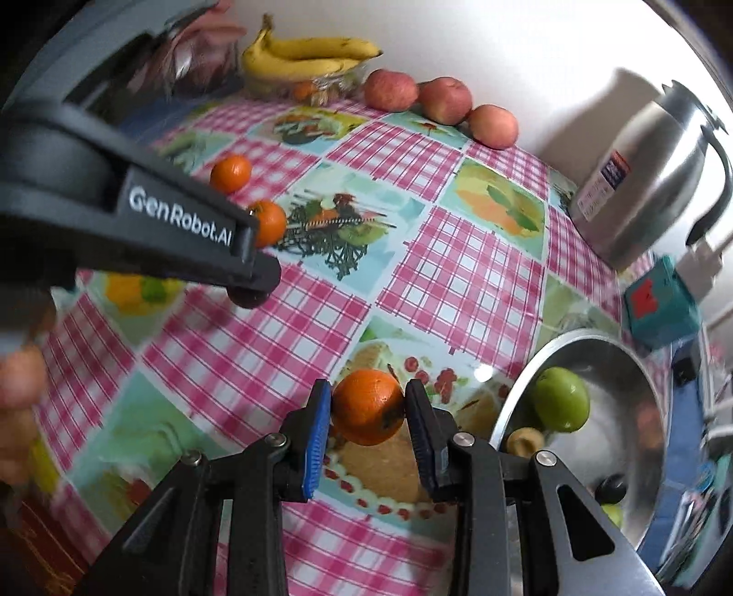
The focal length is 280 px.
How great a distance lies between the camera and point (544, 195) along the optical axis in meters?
0.288

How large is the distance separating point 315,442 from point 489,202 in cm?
27.7

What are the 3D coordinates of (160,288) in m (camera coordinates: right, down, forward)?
(-0.163, -0.021, 0.179)

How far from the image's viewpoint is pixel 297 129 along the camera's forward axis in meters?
0.280

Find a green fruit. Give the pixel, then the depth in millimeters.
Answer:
(561, 399), 141 millimeters

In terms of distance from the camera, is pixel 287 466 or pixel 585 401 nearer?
pixel 287 466

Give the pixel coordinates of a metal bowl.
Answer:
[655,412]

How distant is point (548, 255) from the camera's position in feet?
0.772

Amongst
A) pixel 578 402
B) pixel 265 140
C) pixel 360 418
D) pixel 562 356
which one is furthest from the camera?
pixel 265 140

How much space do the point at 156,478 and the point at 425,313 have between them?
0.217 metres

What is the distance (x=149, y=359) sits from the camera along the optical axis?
155mm

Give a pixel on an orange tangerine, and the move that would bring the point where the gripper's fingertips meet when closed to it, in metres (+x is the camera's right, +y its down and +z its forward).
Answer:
(367, 407), offset (0.000, 0.002, -0.017)

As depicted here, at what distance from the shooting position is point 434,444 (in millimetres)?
74

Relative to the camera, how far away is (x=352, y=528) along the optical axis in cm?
12.8

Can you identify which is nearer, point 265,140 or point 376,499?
point 376,499

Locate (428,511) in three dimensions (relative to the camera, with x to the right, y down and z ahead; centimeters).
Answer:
(3.8, 11.8, 13.6)

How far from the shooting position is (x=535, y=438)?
0.140 m

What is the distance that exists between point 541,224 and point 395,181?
0.168m

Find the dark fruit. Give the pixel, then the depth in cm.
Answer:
(249, 295), 14.1 cm

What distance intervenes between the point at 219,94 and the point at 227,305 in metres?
0.475

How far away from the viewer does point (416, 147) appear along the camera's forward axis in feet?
0.929
